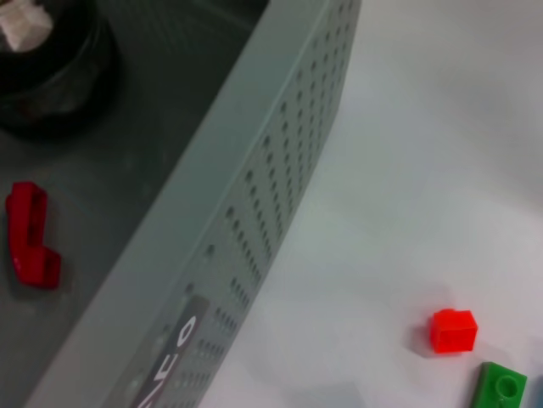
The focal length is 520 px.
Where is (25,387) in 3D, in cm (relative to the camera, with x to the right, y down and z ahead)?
(-10.3, 7.8, 22.5)

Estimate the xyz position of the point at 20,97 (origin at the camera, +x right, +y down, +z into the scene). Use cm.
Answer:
(-10.0, -4.5, 21.2)

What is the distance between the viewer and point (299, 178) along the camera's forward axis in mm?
195

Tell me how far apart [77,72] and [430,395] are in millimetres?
202

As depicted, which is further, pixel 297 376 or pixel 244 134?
pixel 297 376

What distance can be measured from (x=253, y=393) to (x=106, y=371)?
0.510 feet

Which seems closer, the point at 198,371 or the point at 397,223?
the point at 198,371

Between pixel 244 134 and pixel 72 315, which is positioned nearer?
pixel 244 134

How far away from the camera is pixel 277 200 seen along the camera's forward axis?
0.553ft

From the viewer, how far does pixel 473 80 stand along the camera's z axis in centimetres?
25.9

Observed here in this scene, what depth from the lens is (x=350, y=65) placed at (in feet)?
0.872

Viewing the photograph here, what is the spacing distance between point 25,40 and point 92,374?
0.173m

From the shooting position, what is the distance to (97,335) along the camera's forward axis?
0.079 metres

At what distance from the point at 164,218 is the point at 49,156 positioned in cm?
19.9

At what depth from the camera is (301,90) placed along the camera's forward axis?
0.458 ft

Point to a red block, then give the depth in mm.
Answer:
(30, 234), 232 mm

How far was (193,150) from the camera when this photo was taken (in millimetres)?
86

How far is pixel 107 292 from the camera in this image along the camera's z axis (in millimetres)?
80
